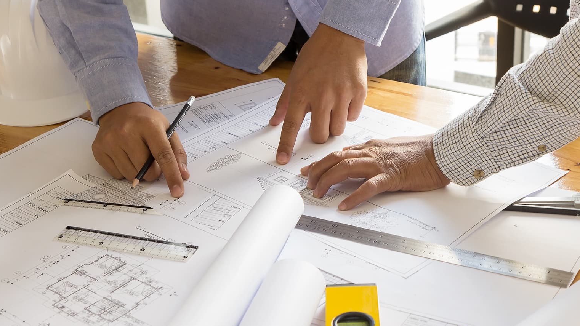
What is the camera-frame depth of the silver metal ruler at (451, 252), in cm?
75.2
